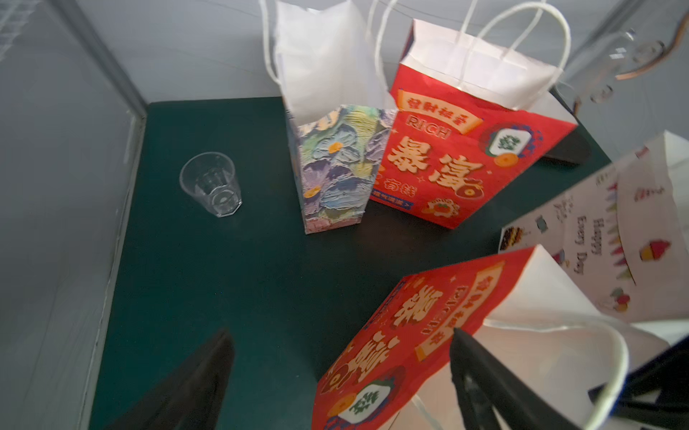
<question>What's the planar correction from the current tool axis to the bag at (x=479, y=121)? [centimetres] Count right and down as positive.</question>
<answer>[+17.0, -4.3]</answer>
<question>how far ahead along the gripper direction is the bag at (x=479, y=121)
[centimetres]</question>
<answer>24.4</answer>
